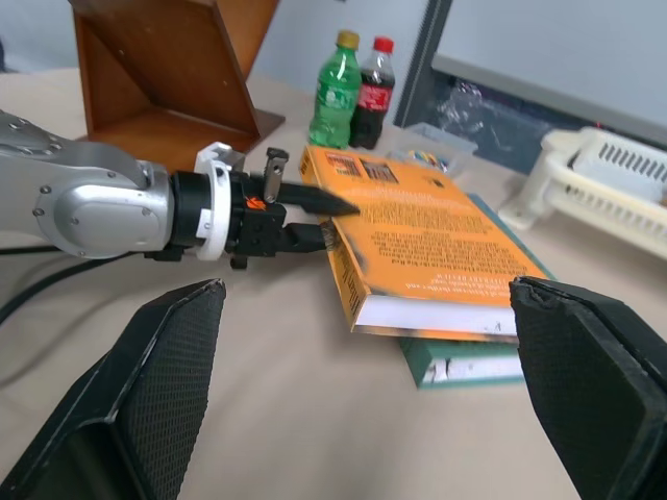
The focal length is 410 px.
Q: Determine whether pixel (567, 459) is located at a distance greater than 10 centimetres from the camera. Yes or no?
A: No
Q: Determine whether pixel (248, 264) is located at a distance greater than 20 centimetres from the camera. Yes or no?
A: Yes
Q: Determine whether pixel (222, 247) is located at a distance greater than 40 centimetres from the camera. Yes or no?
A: No
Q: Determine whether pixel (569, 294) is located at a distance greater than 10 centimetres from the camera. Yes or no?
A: No
